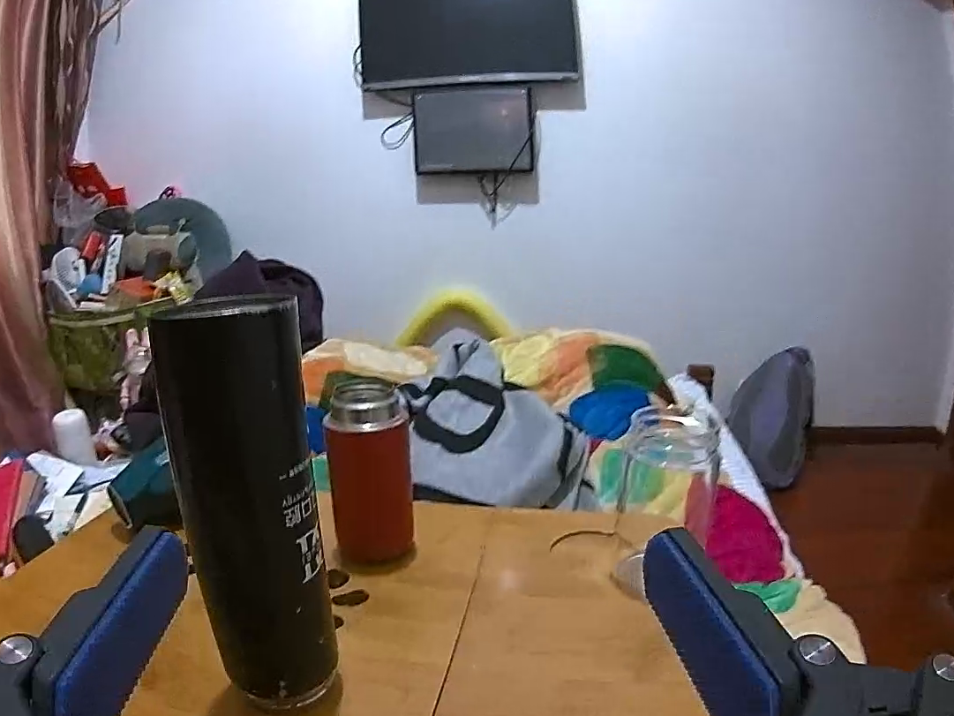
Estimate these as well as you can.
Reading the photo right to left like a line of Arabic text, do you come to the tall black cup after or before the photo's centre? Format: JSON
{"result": "after"}
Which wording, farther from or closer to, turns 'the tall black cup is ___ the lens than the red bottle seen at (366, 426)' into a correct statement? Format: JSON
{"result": "closer to"}
